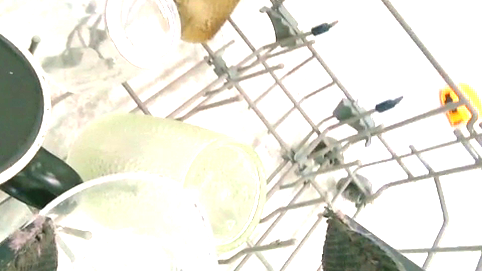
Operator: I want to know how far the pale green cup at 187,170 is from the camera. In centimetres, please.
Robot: 19.2
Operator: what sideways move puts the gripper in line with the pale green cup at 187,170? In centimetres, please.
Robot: 0.1 left
